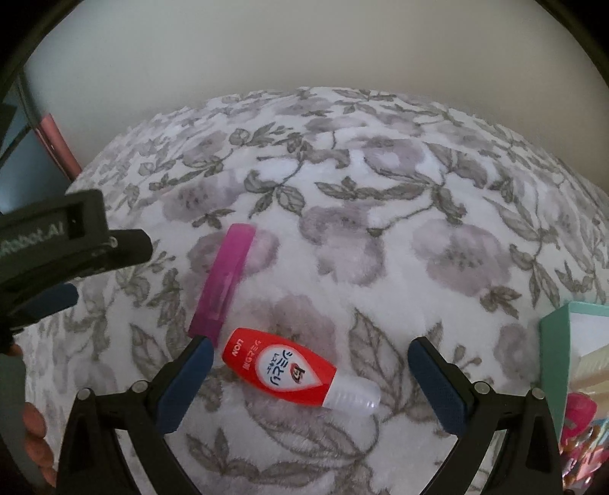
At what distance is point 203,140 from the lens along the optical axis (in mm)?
247

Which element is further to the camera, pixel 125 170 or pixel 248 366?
pixel 125 170

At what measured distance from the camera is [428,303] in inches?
4.66

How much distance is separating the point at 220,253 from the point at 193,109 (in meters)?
0.40

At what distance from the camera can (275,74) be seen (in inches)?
12.08

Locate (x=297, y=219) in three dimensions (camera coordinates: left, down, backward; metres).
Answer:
(0.008, -0.033, -0.157)

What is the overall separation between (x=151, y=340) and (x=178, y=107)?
1.696 feet

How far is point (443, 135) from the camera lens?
19.7cm

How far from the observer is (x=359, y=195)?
6.37 inches

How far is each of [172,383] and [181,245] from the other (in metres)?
0.12

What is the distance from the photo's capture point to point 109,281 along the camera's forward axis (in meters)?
0.15

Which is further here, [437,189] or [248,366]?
[437,189]

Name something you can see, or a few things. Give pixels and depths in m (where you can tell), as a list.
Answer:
- soft fleecy floral cover (380, 236): 0.143 m
- plain cream wall (304, 50)
- red bottle (279, 368): 0.094 m

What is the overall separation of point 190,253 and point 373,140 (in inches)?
7.32

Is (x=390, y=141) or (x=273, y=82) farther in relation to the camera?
(x=273, y=82)

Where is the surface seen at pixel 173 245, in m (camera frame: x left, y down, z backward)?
(0.106, -0.018, -0.162)

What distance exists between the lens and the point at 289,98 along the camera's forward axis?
0.28 meters

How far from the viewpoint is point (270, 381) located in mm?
93
